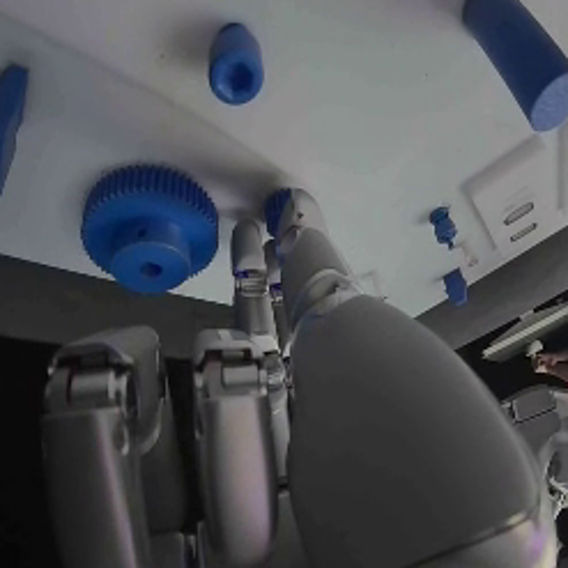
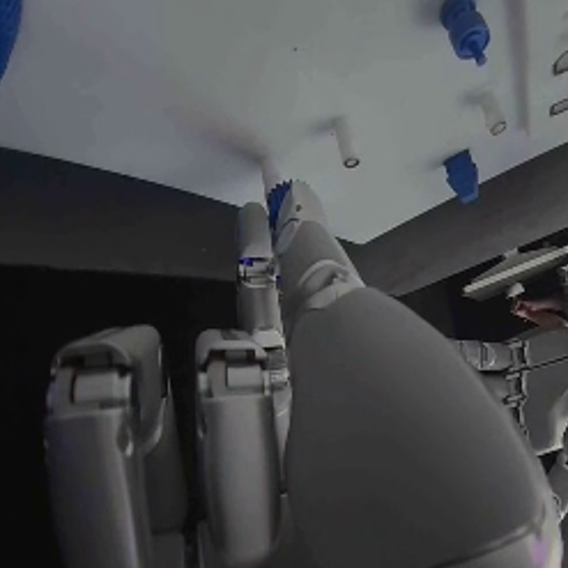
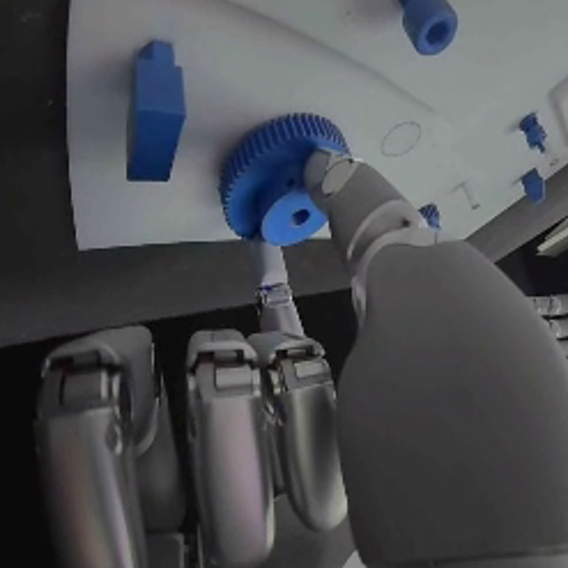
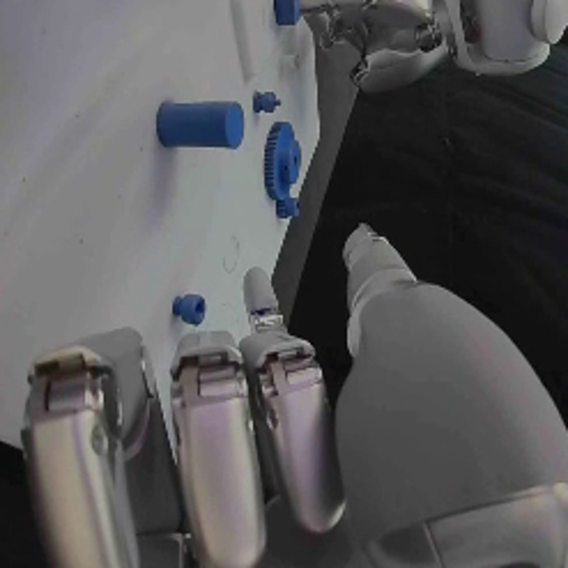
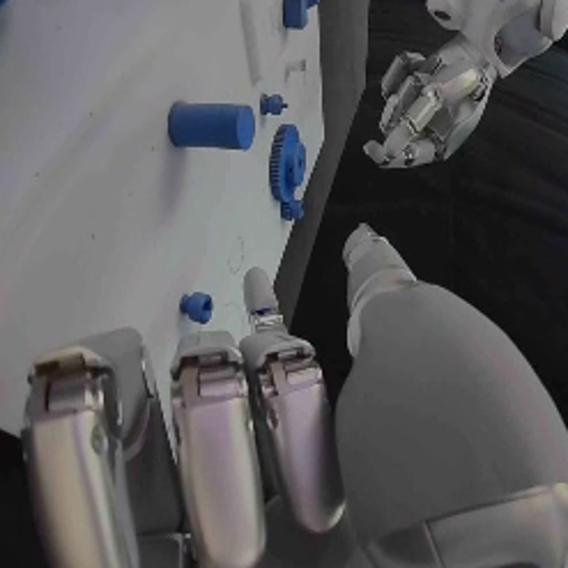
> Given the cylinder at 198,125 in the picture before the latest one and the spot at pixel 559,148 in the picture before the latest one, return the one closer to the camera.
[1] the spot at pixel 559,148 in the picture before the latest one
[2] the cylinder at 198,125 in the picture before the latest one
[2] the cylinder at 198,125 in the picture before the latest one
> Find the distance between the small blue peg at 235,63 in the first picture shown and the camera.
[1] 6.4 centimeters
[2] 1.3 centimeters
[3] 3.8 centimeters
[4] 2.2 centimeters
[1] 6.4 centimeters
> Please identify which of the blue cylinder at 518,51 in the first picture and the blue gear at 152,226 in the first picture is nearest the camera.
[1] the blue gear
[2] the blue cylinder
[2] the blue cylinder
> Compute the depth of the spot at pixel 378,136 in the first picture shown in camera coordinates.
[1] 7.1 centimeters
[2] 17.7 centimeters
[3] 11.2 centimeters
[3] 11.2 centimeters
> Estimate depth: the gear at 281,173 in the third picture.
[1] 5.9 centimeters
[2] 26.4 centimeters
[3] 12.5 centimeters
[3] 12.5 centimeters
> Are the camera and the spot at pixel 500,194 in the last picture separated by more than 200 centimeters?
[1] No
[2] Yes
[1] No
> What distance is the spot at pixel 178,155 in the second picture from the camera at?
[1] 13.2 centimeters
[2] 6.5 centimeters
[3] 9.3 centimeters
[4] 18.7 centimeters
[1] 13.2 centimeters
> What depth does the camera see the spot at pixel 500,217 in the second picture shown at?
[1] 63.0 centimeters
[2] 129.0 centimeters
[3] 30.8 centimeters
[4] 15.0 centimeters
[3] 30.8 centimeters
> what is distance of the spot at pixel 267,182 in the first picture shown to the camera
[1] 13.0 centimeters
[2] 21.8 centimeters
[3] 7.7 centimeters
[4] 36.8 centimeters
[1] 13.0 centimeters
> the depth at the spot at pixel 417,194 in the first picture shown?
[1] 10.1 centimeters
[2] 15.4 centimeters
[2] 15.4 centimeters
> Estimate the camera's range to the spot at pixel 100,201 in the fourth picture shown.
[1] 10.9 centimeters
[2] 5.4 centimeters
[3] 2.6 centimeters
[1] 10.9 centimeters
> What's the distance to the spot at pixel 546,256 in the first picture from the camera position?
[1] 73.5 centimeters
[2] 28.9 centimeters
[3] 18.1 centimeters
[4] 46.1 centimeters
[2] 28.9 centimeters
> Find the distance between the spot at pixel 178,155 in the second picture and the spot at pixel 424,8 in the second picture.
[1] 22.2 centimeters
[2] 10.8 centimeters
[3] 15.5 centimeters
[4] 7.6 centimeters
[2] 10.8 centimeters
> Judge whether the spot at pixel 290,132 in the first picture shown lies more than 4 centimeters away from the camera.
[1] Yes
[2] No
[1] Yes
